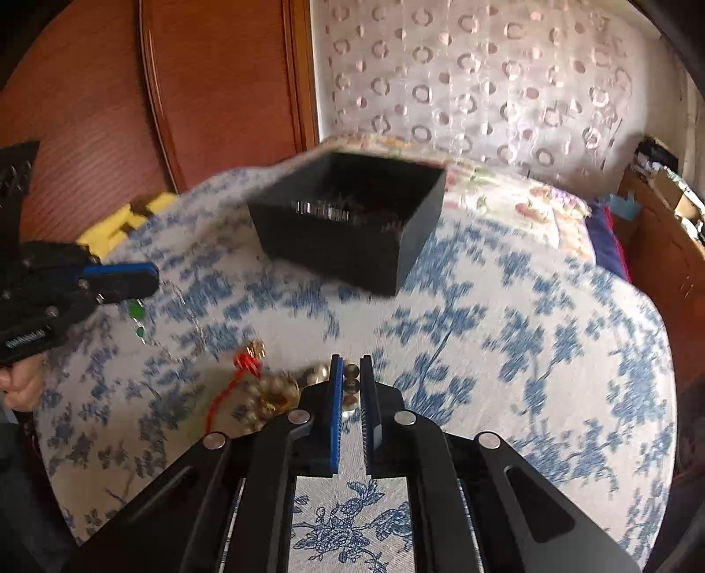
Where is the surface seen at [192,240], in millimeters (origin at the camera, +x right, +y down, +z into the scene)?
(-180, -64, 265)

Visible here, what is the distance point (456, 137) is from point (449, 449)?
82.79 inches

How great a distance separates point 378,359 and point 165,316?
0.179m

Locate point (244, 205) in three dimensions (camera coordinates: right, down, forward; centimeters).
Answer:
(-13.3, -11.4, 30.5)

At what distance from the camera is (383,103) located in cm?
167.8

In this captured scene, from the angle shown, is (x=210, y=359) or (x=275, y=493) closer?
(x=275, y=493)

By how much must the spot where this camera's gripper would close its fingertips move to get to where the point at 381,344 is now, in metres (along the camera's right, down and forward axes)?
(0.018, -0.007, 0.038)

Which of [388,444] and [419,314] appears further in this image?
[419,314]

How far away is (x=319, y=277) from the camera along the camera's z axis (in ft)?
0.687

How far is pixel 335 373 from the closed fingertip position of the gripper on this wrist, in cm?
2.6

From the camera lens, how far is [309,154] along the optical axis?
1087 millimetres

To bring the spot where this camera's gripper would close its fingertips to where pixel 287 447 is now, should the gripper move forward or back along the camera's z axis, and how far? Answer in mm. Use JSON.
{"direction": "back", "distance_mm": 64}

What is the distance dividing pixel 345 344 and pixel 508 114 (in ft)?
6.593

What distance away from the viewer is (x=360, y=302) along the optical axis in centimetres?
19.1

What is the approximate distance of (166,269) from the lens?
23.4 centimetres

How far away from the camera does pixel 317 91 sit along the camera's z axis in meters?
1.794

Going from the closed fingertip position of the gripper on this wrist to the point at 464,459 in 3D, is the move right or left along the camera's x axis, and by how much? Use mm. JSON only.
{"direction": "right", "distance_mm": 33}

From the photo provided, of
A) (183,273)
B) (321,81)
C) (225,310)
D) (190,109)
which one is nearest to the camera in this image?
(225,310)

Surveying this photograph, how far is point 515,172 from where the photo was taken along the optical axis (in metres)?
1.567

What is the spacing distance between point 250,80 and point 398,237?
116.4 centimetres

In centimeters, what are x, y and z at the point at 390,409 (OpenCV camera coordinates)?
(1.3, 3.8, 8.6)

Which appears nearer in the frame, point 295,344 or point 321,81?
point 295,344

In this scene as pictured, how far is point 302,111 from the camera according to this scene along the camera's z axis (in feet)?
3.715

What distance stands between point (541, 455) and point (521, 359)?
0.065 m

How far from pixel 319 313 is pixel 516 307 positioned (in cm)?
14.7

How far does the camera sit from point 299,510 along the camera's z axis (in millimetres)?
103

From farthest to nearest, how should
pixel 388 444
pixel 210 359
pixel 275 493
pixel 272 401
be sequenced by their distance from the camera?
1. pixel 210 359
2. pixel 272 401
3. pixel 388 444
4. pixel 275 493
